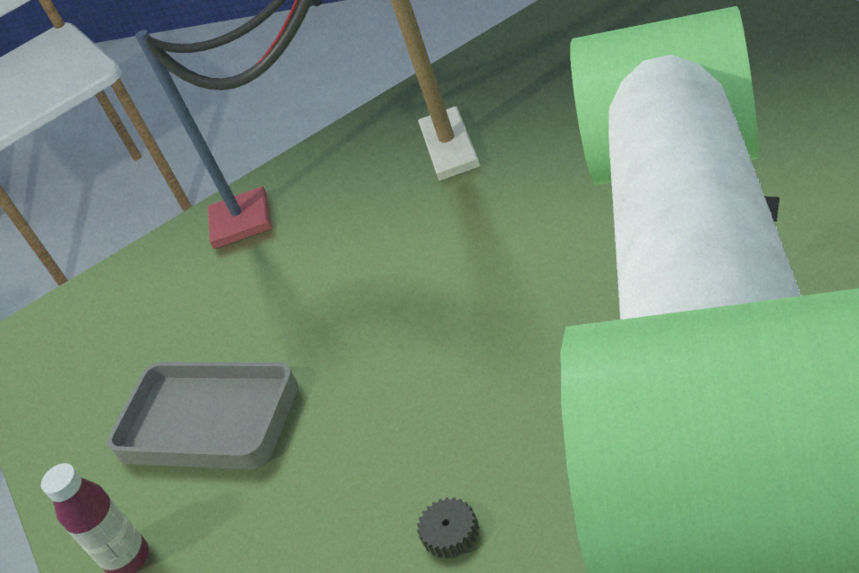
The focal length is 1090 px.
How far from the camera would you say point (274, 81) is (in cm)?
332.5

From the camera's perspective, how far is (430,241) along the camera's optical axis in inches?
46.95

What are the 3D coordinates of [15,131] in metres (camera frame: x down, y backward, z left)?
(-0.369, -2.582, 0.984)

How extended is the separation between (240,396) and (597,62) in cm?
55.5

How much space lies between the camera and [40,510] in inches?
42.14

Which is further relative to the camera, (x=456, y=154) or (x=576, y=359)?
(x=456, y=154)

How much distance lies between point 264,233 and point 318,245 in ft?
0.28

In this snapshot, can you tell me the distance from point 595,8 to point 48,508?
0.91m

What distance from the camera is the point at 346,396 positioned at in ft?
3.49

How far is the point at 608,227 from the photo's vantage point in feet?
3.70

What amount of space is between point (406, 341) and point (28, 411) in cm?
43.0

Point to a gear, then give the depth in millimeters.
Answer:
(447, 527), 904 millimeters

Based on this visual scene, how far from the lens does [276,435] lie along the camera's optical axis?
1047mm

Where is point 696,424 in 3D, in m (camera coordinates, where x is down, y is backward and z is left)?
(0.045, -0.354, -0.087)

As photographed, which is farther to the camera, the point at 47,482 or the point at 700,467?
the point at 47,482

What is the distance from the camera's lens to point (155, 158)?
2.83 meters

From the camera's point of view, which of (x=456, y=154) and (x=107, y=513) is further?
(x=456, y=154)

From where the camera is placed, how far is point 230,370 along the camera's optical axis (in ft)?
3.65
